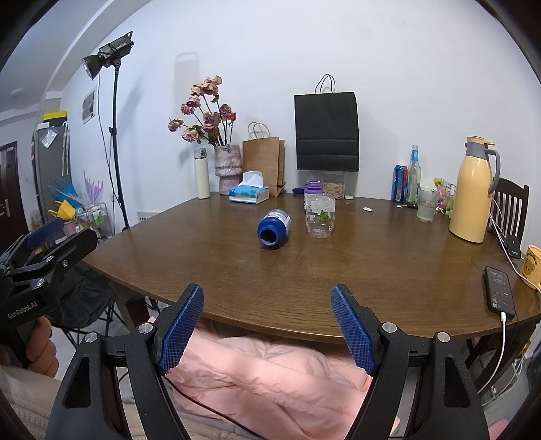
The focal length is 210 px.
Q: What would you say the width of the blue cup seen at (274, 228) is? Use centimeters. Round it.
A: 7 cm
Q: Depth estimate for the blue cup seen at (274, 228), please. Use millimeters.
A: 416 mm
